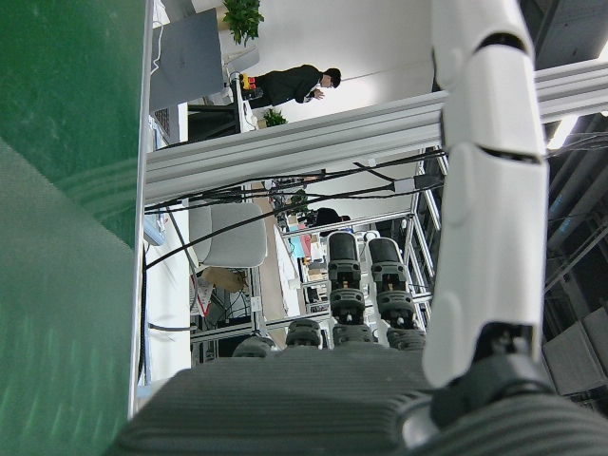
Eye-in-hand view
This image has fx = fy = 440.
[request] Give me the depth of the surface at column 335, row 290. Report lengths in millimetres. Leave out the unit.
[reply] 219
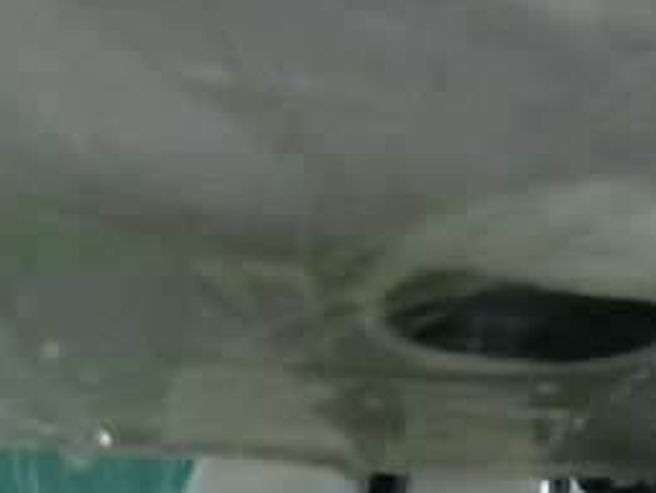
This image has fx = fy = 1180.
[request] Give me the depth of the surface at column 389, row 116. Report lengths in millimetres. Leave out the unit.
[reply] 73
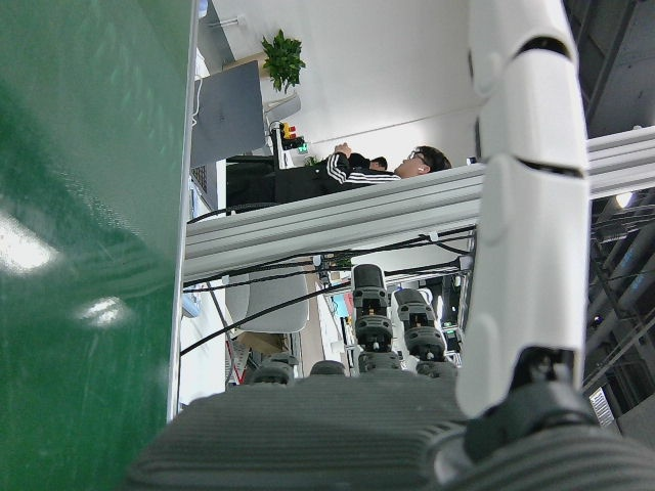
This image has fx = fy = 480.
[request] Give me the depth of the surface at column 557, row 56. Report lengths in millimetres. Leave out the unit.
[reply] 82
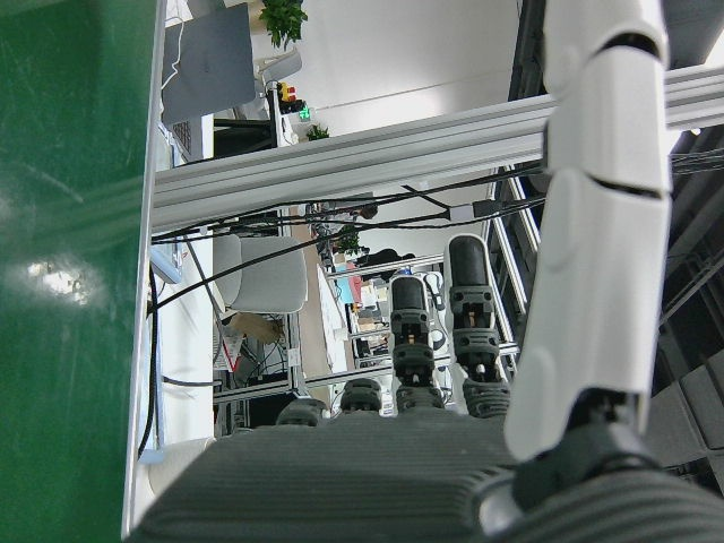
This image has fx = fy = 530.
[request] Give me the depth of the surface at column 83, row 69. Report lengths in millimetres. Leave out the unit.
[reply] 303
